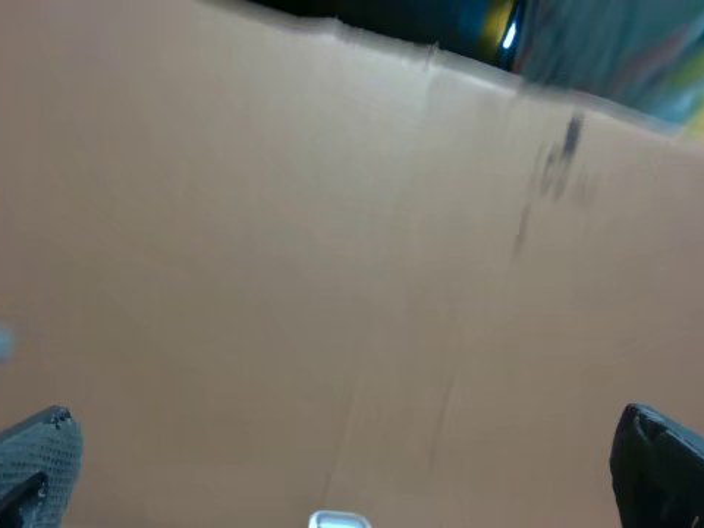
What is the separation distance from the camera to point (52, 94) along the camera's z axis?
62.3 cm

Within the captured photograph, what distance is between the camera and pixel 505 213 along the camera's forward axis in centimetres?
72.1

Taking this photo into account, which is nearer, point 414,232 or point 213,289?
point 213,289

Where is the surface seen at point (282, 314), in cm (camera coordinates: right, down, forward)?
(-9.9, 7.2, 67.1)

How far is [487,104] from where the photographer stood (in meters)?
0.71

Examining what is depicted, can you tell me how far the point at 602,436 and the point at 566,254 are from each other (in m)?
0.71

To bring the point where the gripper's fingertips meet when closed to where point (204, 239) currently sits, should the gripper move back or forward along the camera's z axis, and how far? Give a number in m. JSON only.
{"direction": "forward", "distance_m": 0.560}

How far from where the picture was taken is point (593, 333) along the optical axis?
2.448 feet

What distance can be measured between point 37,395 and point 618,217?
2.897 feet

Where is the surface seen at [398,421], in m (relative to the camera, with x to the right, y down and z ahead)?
(0.067, 0.231, 0.699)

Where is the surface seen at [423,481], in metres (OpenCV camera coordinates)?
(0.105, 0.322, 0.705)

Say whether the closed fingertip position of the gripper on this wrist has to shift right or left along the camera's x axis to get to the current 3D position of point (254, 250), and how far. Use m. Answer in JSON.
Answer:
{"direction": "left", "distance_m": 0.133}

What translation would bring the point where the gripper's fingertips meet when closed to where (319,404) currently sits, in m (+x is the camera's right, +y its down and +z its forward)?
(-0.043, 0.167, 0.585)

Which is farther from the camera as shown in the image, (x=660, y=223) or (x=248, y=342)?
(x=660, y=223)

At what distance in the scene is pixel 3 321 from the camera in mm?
616

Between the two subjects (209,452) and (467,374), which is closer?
(209,452)

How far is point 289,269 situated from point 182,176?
195 mm

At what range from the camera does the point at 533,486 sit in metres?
0.73

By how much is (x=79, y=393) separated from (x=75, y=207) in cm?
25.4

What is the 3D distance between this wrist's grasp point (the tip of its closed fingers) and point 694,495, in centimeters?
5.9

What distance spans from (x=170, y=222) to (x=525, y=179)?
0.52 meters

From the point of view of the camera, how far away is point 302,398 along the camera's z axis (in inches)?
26.64

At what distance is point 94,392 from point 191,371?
0.13 metres

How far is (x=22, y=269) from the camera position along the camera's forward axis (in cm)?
61.9

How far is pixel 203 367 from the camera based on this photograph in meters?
0.66
